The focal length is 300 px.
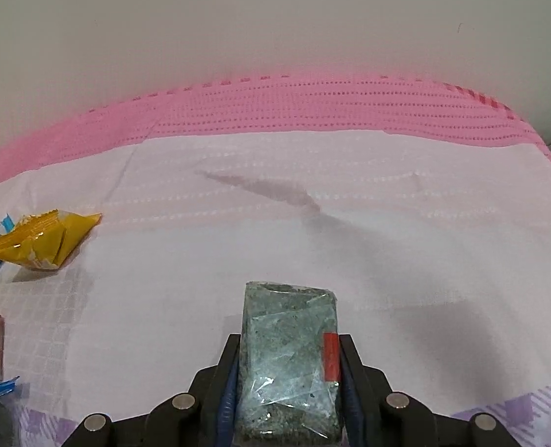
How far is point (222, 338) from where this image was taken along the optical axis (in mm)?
123

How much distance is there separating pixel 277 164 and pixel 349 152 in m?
0.06

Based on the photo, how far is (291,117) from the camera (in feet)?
0.94

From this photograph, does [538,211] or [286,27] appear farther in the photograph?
[286,27]

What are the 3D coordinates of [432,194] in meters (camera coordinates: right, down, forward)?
(0.110, -0.023, 0.194)

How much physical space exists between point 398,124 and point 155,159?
23.3 centimetres

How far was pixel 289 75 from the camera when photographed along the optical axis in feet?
1.19

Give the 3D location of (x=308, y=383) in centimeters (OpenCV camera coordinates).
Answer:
(1.1, 5.1, 8.7)

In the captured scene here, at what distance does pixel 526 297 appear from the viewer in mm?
124

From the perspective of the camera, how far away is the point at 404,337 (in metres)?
0.12

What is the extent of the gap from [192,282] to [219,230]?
3.7cm

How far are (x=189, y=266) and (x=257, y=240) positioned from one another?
39 mm

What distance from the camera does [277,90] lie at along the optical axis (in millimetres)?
337

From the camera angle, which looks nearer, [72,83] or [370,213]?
[370,213]

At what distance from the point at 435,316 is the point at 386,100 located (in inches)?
10.89

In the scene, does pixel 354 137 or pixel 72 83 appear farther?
pixel 72 83

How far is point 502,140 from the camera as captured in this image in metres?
0.27

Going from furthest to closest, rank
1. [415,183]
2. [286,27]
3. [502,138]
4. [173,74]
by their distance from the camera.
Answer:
[173,74] > [286,27] > [502,138] > [415,183]

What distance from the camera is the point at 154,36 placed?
32.0 cm

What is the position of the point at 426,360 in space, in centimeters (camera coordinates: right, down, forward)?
(6.5, 5.7, 10.8)

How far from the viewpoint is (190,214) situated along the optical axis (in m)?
0.18

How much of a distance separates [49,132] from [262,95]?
32.2cm

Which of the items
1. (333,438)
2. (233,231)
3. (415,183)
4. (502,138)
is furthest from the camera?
(502,138)
